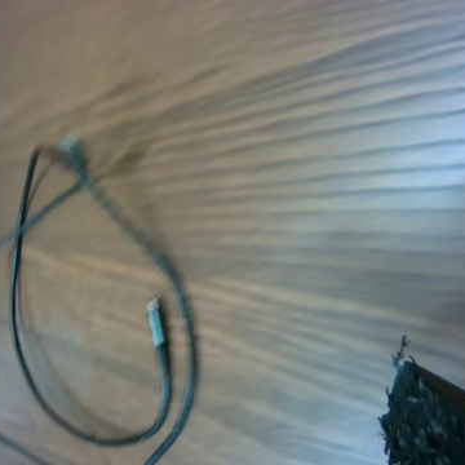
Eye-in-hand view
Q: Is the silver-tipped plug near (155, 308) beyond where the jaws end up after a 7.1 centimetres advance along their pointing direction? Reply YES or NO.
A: YES
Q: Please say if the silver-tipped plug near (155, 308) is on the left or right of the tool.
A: left
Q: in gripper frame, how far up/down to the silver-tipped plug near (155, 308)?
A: down 8.7 centimetres
